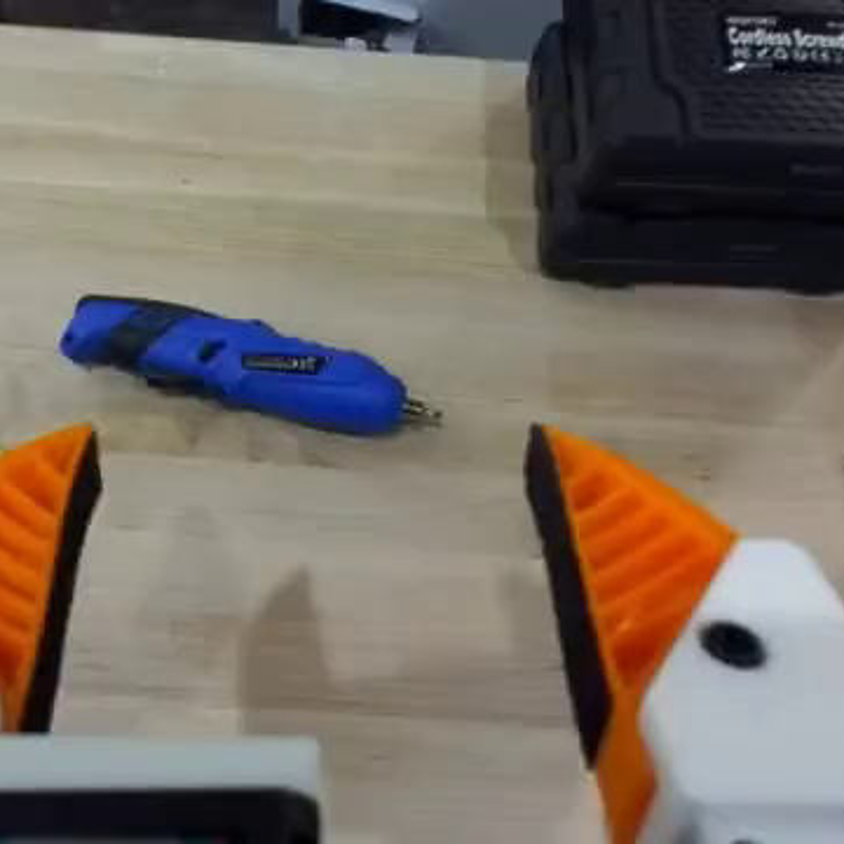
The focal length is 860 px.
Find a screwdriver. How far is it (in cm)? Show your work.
Position in the image: (195, 352)
Opposite edges: (71, 321), (437, 411)
Apparent size = √((437 - 71)² + (411 - 321)²) = 377 px
Actual size ≈ 22.5 cm
Depth = focal length · actual size / apparent size = 860 · 22.5 / 377 = 51.3 cm
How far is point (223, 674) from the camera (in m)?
0.471
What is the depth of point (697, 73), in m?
0.461
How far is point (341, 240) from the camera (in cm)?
56.5
